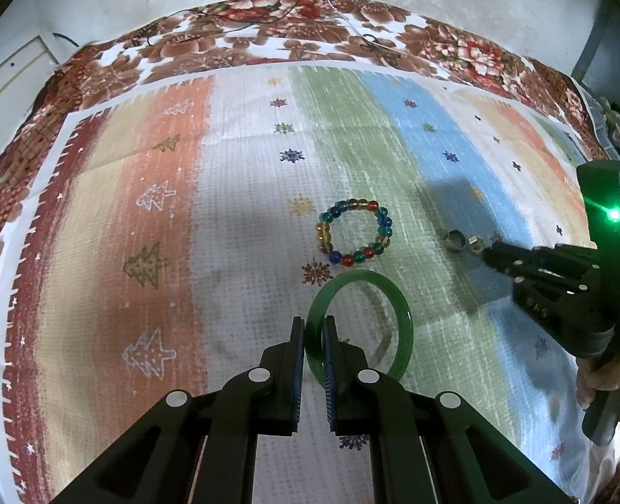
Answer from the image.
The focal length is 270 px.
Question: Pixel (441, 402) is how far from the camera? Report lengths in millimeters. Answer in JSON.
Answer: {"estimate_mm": 60}

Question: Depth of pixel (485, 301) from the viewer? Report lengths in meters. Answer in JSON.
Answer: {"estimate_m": 0.187}

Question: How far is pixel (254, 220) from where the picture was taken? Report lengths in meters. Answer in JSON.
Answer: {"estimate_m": 0.208}

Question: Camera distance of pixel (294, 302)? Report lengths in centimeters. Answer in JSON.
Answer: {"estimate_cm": 17.9}

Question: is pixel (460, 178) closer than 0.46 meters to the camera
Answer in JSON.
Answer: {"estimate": true}

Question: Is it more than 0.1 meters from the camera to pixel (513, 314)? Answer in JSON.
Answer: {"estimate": true}

